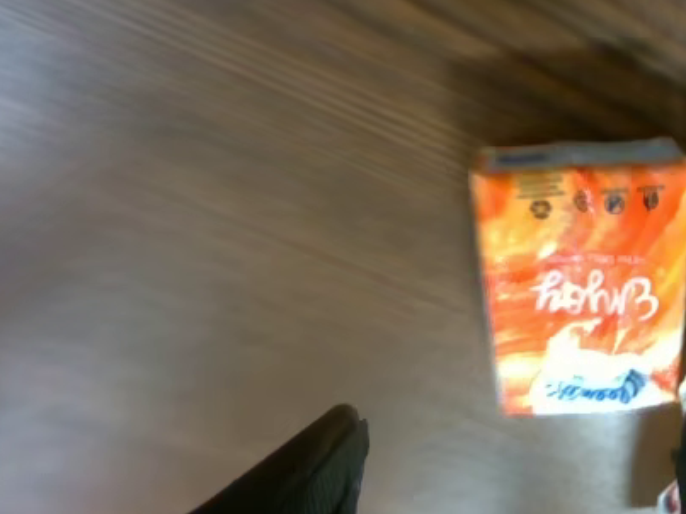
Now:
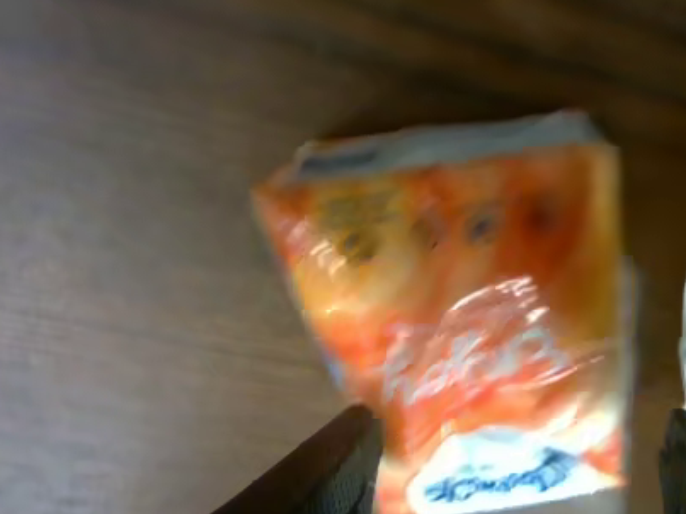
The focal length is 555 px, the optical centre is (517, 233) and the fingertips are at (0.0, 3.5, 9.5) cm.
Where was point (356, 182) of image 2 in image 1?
[541, 171]
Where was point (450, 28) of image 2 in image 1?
[598, 93]
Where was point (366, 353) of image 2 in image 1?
[530, 276]
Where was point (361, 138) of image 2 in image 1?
[527, 146]
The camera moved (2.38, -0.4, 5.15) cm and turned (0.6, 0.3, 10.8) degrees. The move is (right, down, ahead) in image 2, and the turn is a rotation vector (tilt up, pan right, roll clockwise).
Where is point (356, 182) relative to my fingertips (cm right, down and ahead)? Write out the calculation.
Match in image 1: (541, 171)
Lens distortion: small
Without the rotation = (541, 171) rotated by (-0.6, -0.3, -10.8) degrees = (527, 174)
Disparity in x = 527 - 356 = 171 px
Pixels from centre = 527 - 517 = 10 px
Depth = (focal length · move right - pixels from centre · move ahead) / disparity = (555 · 2.38 - 10 · 5.15) / 171 = (1320.9 - 51.5) / 171 = 1269.4 / 171 = 7.4 cm
Right of the camera = (x - centre x) · depth / focal length = (356 - 517) · 7.4 / 555 = -2.1 cm
Down from the camera = (y - centre y) · depth / focal length = (182 - 233) · 7.4 / 555 = -0.7 cm
Offset = (right, down, depth) - fingertips = (-2.1, -0.7, 7.4) - (0.0, 3.5, 9.5) = (-2.1, -4.2, -2.1) cm
Between the fingers? no
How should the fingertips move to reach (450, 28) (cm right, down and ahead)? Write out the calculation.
Match in image 1: (598, 93)
Lens distortion: small
Without the rotation = (598, 93) rotated by (-0.6, -0.3, -10.8) degrees = (568, 87)
Disparity in x = 568 - 450 = 118 px
Pixels from centre = 568 - 517 = 51 px
Depth = (focal length · move right - pixels from centre · move ahead) / disparity = (555 · 2.38 - 51 · 5.15) / 118 = (1320.9 - 262.65) / 118 = 1058.25 / 118 = 9.0 cm
Right of the camera = (x - centre x) · depth / focal length = (450 - 517) · 9.0 / 555 = -1.1 cm
Down from the camera = (y - centre y) · depth / focal length = (28 - 233) · 9.0 / 555 = -3.3 cm
Offset = (right, down, depth) - fingertips = (-1.1, -3.3, 9.0) - (0.0, 3.5, 9.5) = (-1.1, -6.8, -0.5) cm
Between the fingers? no
